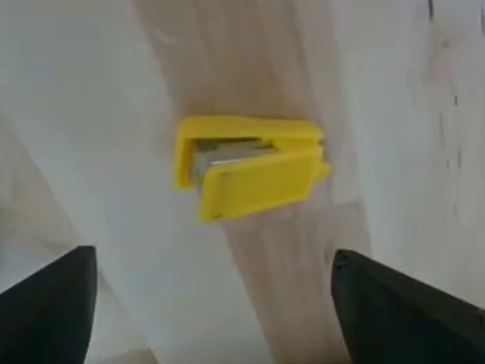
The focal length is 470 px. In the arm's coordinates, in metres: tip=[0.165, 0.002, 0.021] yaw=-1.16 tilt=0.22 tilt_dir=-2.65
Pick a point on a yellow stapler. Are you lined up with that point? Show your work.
Yellow stapler: pixel (250, 168)
Where the gripper would land: (214, 232)
Gap right in the image ≈ 0.008 m
Gap up in the image ≈ 0.016 m
Image right, in the arm's axes = (cos(yaw), sin(yaw)) = (cos(-1.16), sin(-1.16)) = (0.399, -0.917)
Image up, in the arm's axes = (-sin(yaw), cos(yaw)) = (0.917, 0.399)
Move = gap right × image right + gap up × image up = 0.008 × (0.399, -0.917) + 0.016 × (0.917, 0.399) = (0.018, -0.001) m
Goal = tip + move = (0.165, 0.002) + (0.018, -0.001) = (0.183, 0.001) m
Distance to move = √(0.018² + (-0.001)²) = 0.018 m
Lined up (within 0.02 m)? 0.018 < 0.02, so yes
